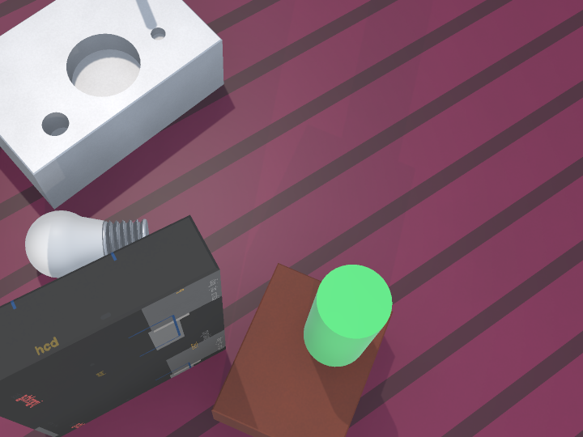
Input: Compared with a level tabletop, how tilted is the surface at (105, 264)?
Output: roughly 0 deg
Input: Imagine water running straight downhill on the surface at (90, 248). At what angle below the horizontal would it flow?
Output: roughly 36 deg
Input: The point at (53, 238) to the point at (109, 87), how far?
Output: roughly 7.1 cm
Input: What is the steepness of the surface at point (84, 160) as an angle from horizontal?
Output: roughly 90 deg
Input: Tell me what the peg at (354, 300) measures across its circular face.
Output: roughly 2.4 cm
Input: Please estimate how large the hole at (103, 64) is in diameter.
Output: roughly 3.0 cm
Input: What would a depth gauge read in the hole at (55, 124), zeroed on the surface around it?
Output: roughly 1.3 cm
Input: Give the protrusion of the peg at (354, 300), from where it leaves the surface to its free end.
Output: roughly 5.1 cm
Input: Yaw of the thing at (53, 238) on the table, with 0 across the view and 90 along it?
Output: roughly 5 deg
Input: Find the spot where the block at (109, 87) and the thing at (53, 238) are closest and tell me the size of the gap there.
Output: roughly 0.8 cm
